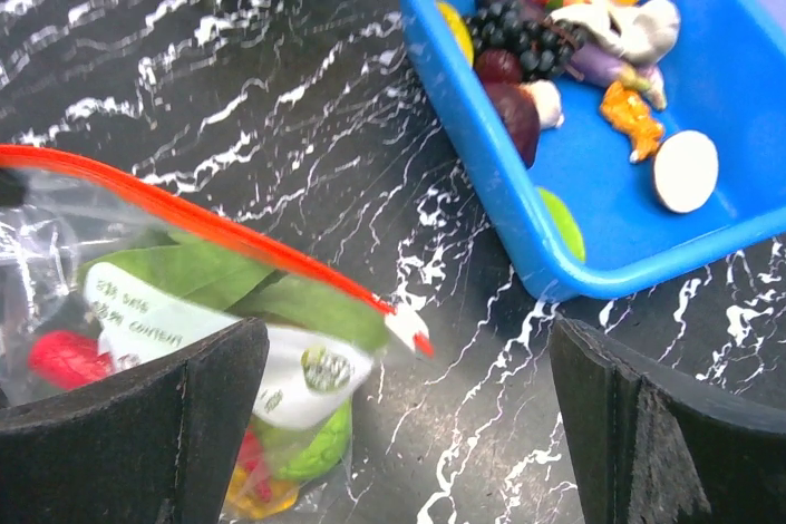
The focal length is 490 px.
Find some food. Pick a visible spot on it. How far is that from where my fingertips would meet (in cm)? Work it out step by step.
Where the fingertips would meet: pixel (407, 328), depth ≈ 14.9 cm
Food: pixel (688, 158), depth ≈ 45.7 cm
Ahead = object depth − fingertip depth = 45.7 − 14.9 = 30.8 cm
Right of the fingertips ≈ 25.0 cm
Down from the fingertips ≈ -12.5 cm
Straight-line distance = √(ahead² + right² + down²) = √(30.8² + 25.0² + (-12.5)²) = 41.6 cm
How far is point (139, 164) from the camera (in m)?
0.434
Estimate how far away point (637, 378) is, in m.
0.092
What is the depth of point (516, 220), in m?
0.376
